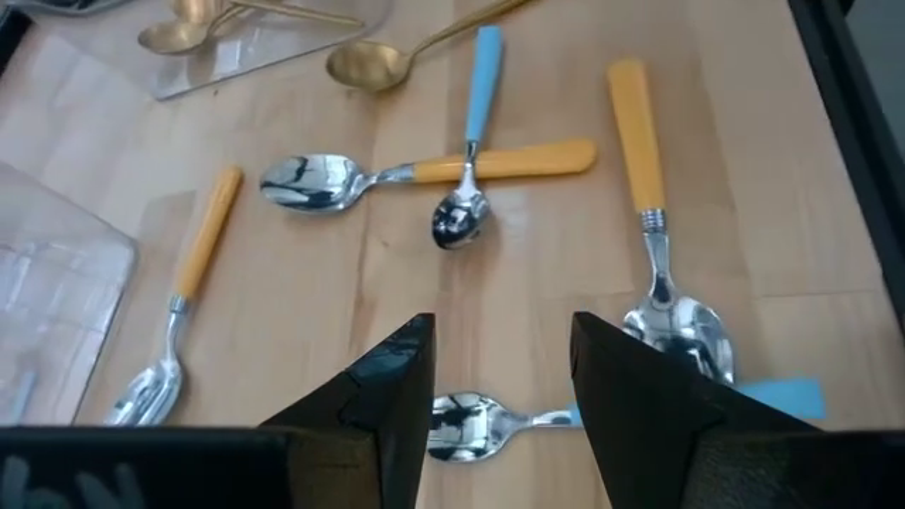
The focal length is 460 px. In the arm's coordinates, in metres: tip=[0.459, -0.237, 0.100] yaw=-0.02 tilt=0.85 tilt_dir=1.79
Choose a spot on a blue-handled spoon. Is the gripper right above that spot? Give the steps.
Blue-handled spoon: at (495, 422)
Going straight down, the gripper lands at: (542, 405)
Offset right in the image ≈ -0.020 m
Offset up in the image ≈ -0.006 m
Image right, in the arm's axes = (cos(yaw), sin(yaw)) = (cos(-0.02), sin(-0.02)) = (1.000, -0.020)
Image up, in the arm's axes = (-sin(yaw), cos(yaw)) = (0.020, 1.000)
Move = offset right * image right + offset up * image up = -0.020 * (1.000, -0.020) + (-0.006) * (0.020, 1.000) = (-0.020, -0.006) m
New position = tip + move = (0.459, -0.237) + (-0.020, -0.006) = (0.439, -0.243) m
Length of the move = sqrt((-0.020)^2 + (-0.006)^2) = 0.021 m
Lined up (within 0.02 m)? 0.021 >= 0.02, so no
